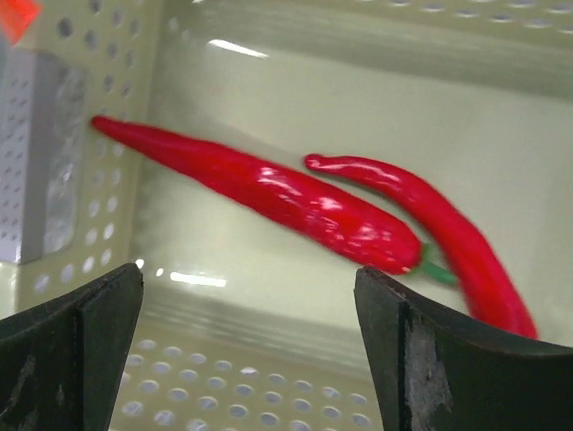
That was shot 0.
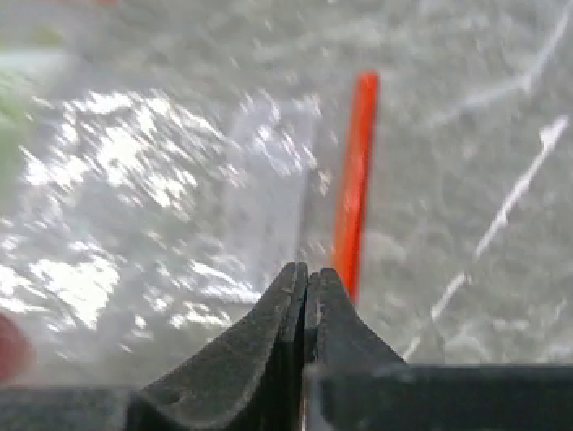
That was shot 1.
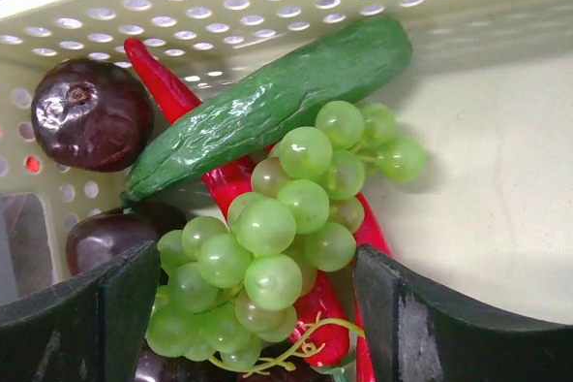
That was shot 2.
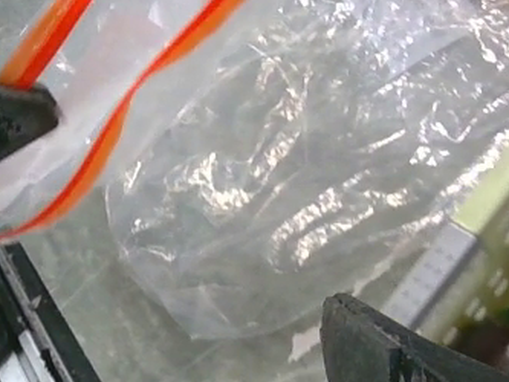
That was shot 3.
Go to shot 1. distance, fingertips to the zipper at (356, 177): 24.4 cm.
